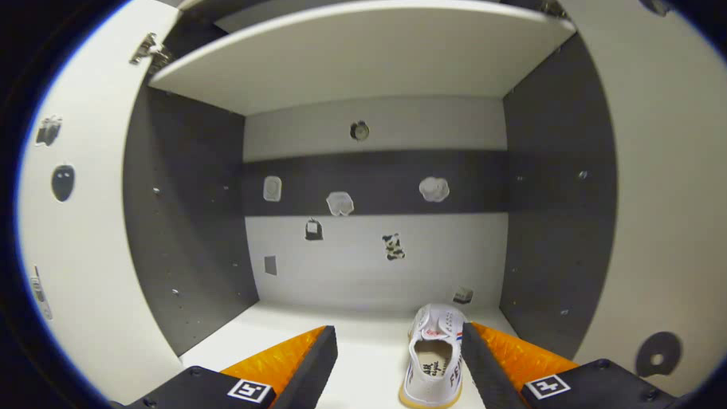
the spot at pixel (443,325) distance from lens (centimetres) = 27.7
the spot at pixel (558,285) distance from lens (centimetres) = 21.4
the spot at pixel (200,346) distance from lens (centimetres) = 28.2
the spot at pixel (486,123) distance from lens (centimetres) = 39.4
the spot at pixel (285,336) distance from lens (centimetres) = 35.0
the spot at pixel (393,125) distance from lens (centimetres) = 42.5
